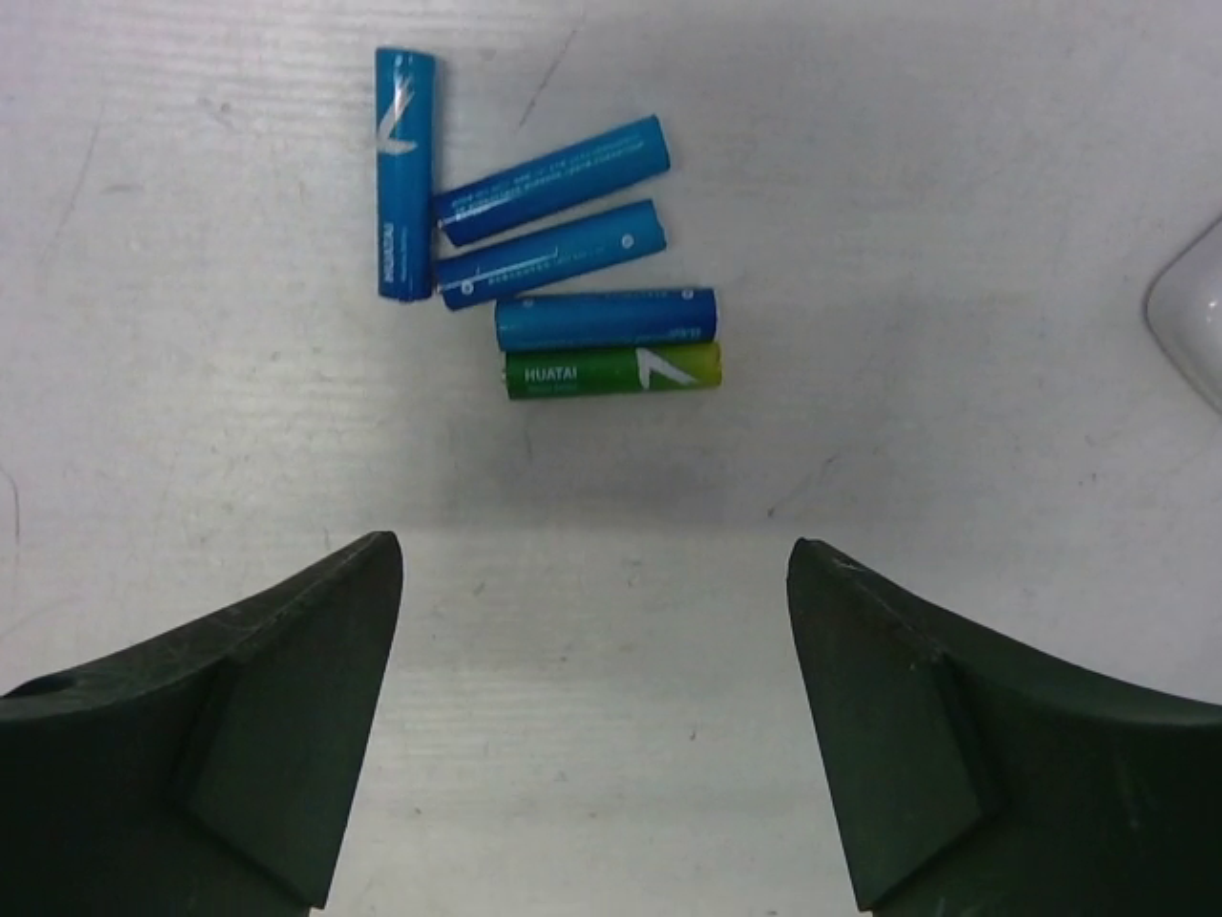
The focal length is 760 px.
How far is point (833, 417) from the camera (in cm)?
16.5
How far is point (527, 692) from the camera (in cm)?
19.3
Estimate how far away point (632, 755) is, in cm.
20.4
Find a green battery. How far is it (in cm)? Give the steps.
Location: (611, 369)
Endpoints: (507, 378), (720, 364)
Size in the image = √((720 − 507)² + (378 − 364)²) = 213 px
Physical size ≈ 4.2 cm
Distance from the camera = focal length × physical size ÷ size in the image = 760 × 4.2 ÷ 213 = 15.0 cm
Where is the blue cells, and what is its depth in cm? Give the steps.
Location: (550, 255)
Endpoints: (438, 290), (659, 223)
Size in the image = √((659 − 438)² + (290 − 223)²) = 231 px
Physical size ≈ 4.3 cm
Distance from the camera = focal length × physical size ÷ size in the image = 760 × 4.3 ÷ 231 = 14.1 cm
